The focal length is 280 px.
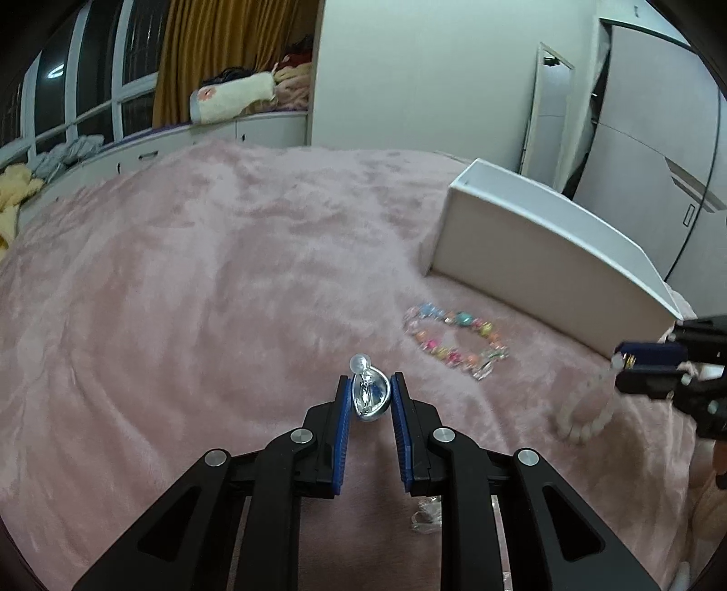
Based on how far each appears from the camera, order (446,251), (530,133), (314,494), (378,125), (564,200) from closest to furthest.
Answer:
(314,494), (446,251), (564,200), (378,125), (530,133)

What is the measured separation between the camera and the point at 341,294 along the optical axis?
20.3cm

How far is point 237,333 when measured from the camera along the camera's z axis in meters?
0.162

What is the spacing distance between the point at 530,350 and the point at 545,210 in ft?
0.728

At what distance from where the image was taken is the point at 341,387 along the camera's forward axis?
4.39 inches

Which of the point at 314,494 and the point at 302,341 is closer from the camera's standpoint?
the point at 314,494

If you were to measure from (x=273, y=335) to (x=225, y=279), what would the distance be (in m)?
0.076

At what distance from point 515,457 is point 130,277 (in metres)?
0.240

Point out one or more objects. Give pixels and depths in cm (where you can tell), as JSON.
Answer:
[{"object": "colourful bead bracelet", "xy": [455, 345]}, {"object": "small pearl", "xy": [368, 394], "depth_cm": 11.6}, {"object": "white box", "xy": [545, 254], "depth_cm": 20.3}, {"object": "pink blanket", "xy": [181, 296], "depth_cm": 16.9}]

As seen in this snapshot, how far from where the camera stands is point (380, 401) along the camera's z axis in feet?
0.375

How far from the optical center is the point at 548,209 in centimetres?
30.2

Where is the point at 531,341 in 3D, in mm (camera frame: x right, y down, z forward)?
(149, 25, 220)

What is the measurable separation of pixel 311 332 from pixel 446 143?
1388mm

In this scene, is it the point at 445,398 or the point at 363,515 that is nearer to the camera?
the point at 363,515

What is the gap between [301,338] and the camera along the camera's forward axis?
0.167 m

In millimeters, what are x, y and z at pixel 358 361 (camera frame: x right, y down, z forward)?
(-3, 21, 123)

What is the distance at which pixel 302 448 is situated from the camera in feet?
0.241

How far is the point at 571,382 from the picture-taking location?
0.625 ft
